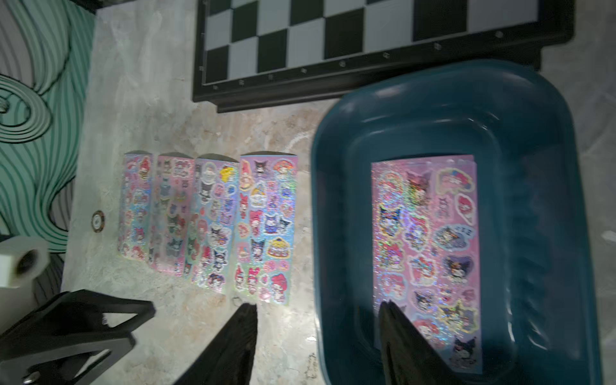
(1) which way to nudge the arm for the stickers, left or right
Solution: right
